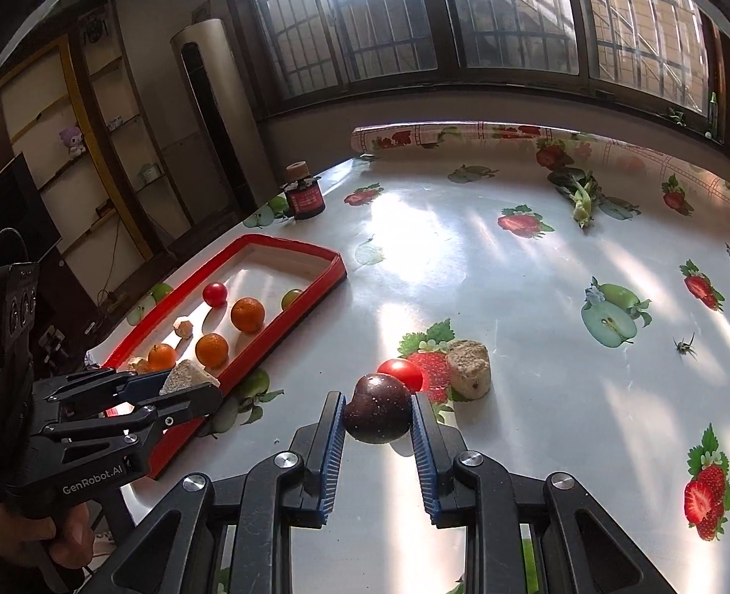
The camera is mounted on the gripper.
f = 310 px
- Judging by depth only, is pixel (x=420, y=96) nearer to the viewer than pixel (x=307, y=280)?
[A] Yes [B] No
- [B] No
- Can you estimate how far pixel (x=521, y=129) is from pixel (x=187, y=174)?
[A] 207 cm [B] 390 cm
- [A] 207 cm
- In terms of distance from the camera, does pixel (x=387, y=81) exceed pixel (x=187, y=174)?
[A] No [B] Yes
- [A] No
